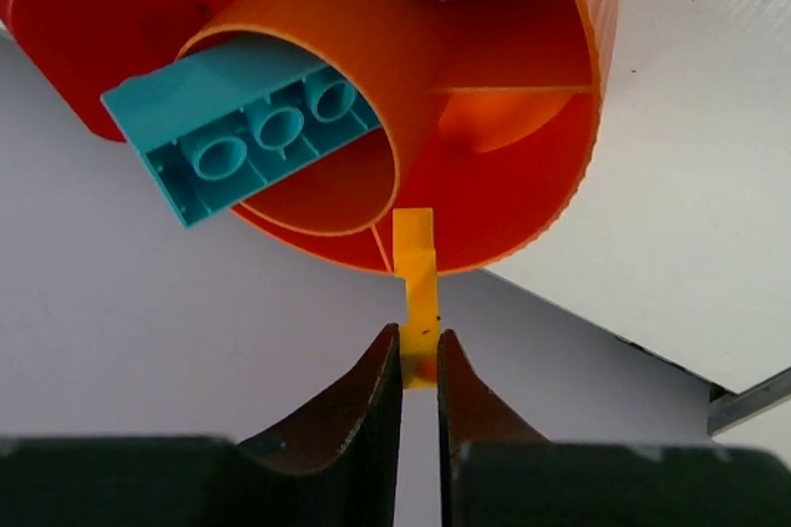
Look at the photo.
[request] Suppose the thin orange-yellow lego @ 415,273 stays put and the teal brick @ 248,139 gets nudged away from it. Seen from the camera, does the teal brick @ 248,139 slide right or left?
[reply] left
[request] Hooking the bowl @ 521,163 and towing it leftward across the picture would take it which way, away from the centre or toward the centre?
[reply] toward the centre
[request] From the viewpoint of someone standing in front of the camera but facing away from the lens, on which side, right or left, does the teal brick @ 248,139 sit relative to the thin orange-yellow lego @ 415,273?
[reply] left
